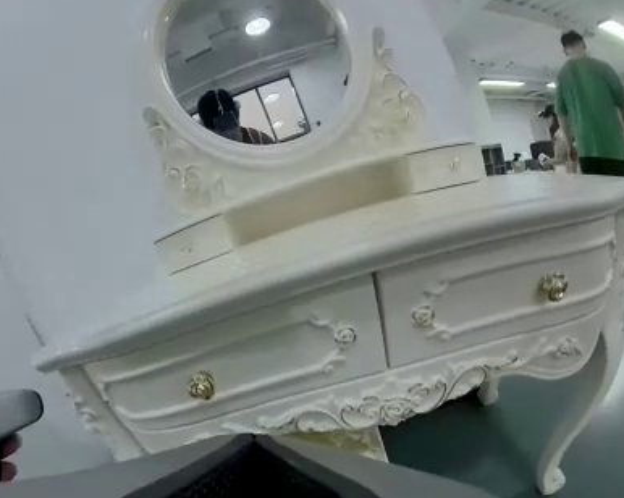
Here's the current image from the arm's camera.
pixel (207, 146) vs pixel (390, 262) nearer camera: pixel (390, 262)
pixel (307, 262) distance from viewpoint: 8 inches
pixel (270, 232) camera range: 20 inches
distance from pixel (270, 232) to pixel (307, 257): 13 inches
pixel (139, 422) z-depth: 8 inches
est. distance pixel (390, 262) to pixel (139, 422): 14 inches
